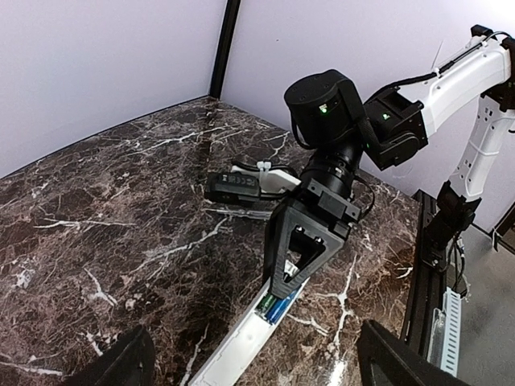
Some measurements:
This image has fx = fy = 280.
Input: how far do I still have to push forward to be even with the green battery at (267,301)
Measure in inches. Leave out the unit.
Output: 4.4
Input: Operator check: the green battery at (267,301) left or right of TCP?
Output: right
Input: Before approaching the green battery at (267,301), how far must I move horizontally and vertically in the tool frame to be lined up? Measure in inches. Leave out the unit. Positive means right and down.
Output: (0.5, 3.8)
